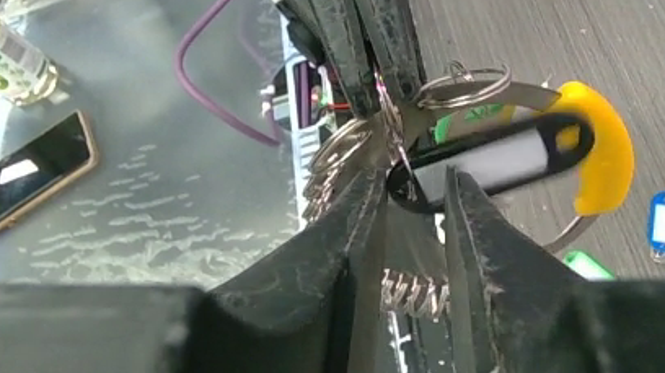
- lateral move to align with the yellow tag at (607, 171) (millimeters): 51 to the right
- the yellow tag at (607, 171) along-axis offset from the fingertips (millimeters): 13
